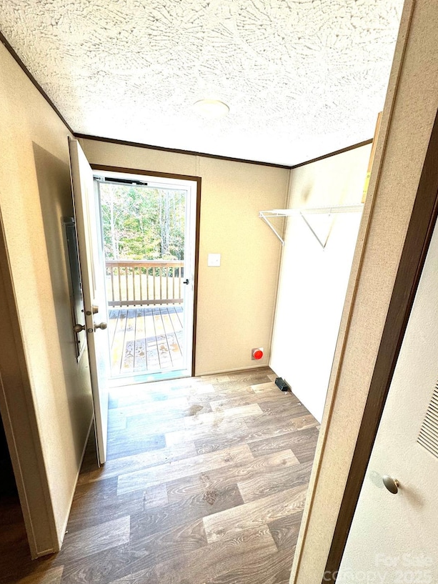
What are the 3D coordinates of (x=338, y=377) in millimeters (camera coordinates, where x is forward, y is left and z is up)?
(756, -375, -269)

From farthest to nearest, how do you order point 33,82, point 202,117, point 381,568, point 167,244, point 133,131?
point 167,244, point 133,131, point 202,117, point 33,82, point 381,568

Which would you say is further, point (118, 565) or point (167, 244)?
point (167, 244)

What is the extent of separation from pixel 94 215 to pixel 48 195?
643 mm

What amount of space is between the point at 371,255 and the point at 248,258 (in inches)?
70.5

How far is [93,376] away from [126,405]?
32.6 inches

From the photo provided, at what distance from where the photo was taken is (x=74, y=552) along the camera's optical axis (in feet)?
3.83

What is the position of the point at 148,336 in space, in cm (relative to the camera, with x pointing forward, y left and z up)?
(346, 101, -63)

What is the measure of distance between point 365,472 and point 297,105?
152 centimetres

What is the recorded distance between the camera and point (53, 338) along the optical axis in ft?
4.01

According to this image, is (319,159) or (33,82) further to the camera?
(319,159)

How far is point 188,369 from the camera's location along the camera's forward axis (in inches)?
103

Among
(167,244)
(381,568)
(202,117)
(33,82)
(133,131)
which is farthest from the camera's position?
(167,244)

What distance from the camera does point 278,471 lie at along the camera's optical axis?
5.31 feet

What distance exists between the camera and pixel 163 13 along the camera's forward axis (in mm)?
707

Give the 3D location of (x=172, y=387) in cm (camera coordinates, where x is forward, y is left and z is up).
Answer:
(239, 46, -94)

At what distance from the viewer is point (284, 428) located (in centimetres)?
196

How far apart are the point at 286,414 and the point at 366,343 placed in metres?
1.74

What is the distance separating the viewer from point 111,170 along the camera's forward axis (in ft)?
6.12

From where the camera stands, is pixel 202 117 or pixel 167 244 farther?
pixel 167 244

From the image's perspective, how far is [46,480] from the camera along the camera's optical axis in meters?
1.06

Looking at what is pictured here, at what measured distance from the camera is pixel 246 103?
1.19 m

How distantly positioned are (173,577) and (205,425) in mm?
881
